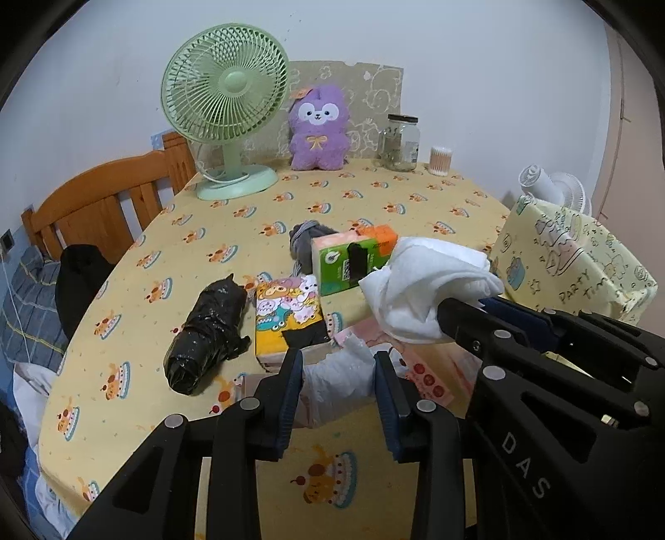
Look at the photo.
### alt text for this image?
Gripper over a cluttered table

### camera to the green-orange tissue pack at column 353, row 258 distance pls
Roughly 20.9 centimetres.

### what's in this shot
A black gripper reaches over a table with a cartoon-print yellow cover, holding something white and crumpled among packs, cloths, a fan and a plush toy.

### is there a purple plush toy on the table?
Yes, a purple plush toy is sitting at the back of the table.

### Quick one: depth of the pink packet at column 428, row 374?
Roughly 16.2 centimetres.

